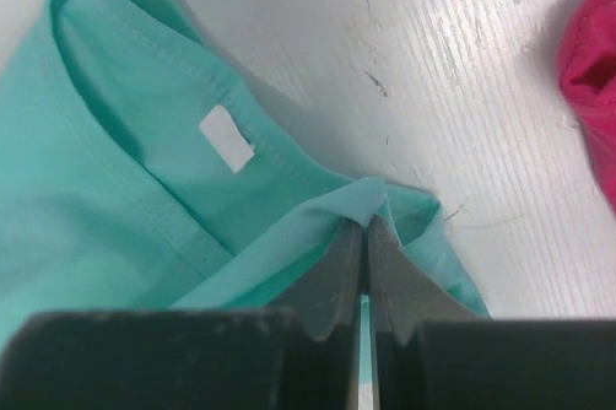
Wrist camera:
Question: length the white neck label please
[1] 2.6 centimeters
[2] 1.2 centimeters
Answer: [1]

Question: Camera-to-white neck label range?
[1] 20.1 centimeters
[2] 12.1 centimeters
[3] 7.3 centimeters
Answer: [1]

